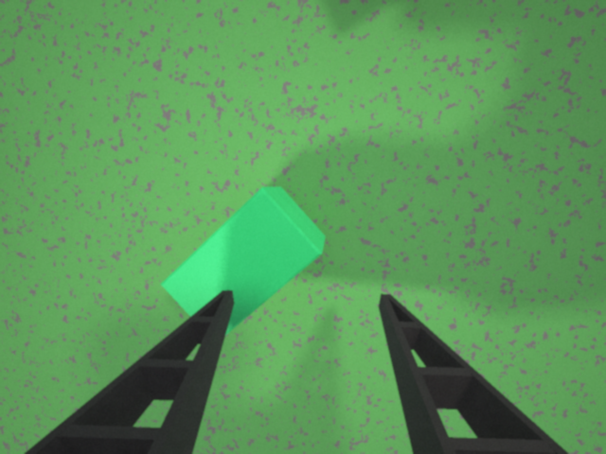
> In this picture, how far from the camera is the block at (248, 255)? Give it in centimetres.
11.5cm
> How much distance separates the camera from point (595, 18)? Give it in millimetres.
125mm
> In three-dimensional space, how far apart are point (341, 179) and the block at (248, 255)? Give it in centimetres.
6.4cm
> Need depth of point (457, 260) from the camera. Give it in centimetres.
14.6cm
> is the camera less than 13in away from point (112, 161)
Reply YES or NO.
YES
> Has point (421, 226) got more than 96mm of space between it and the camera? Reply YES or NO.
YES
